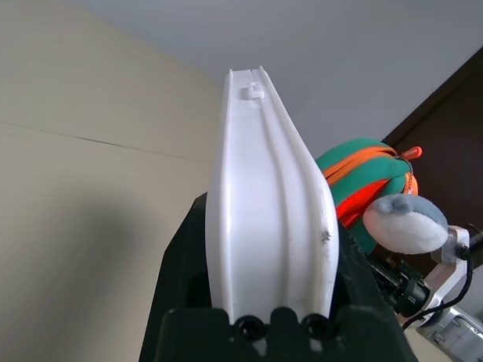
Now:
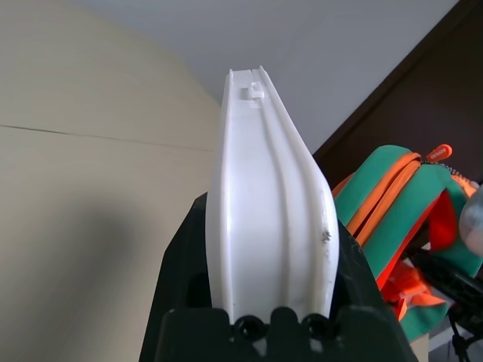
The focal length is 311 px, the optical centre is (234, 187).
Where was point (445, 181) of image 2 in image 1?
moved
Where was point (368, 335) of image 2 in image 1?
on the gripper
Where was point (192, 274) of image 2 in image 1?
on the gripper
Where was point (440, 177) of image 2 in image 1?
moved
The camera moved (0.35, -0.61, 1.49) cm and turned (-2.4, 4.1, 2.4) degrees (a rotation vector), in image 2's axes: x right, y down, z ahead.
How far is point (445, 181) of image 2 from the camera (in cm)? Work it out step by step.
In image 1: it moved, so can't triangulate
Estimated depth ≈ 29.1 cm
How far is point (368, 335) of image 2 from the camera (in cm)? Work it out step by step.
In image 1: it moves with the camera, so can't triangulate
Estimated depth ≈ 5.9 cm
